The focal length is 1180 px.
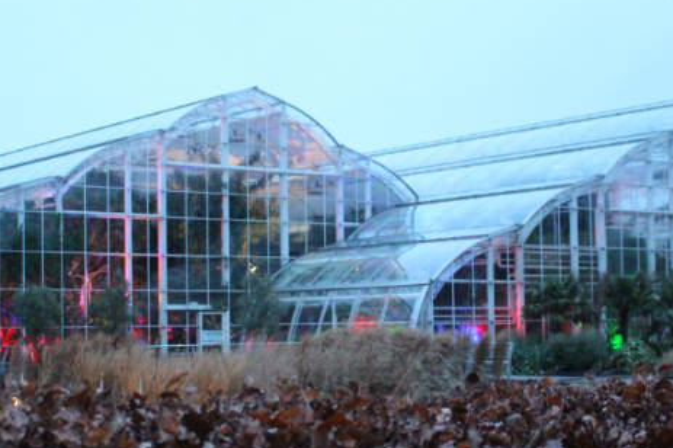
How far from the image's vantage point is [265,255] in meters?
34.7

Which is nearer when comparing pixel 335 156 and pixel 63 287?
pixel 63 287

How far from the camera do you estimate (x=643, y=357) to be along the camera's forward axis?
29157 millimetres

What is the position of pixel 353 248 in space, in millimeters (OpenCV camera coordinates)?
(510, 703, 34404)

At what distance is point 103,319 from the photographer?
28.3m

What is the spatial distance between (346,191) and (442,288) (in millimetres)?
7854

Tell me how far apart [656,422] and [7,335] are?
24836 mm

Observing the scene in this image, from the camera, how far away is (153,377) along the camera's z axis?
10885mm

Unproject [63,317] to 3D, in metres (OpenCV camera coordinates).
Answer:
(-6.63, 2.28, 28.65)

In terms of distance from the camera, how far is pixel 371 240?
35.0 m

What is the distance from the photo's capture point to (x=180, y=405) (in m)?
4.51

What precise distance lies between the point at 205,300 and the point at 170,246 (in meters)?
1.77

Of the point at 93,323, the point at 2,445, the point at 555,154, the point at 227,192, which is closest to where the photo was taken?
the point at 2,445

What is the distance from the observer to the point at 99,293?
2950cm

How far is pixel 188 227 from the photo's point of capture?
33054 millimetres

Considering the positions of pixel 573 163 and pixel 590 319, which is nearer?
pixel 590 319

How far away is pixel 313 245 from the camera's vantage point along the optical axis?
36027 mm

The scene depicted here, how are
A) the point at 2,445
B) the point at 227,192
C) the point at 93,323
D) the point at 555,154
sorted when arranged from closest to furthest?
the point at 2,445 < the point at 93,323 < the point at 227,192 < the point at 555,154

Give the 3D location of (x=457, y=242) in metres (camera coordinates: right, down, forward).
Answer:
(3.23, 0.49, 31.50)

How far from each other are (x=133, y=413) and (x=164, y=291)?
28.1m

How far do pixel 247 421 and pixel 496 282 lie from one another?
28.0m

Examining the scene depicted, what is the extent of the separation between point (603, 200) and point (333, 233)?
8317mm

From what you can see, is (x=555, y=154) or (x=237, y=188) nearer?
(x=237, y=188)
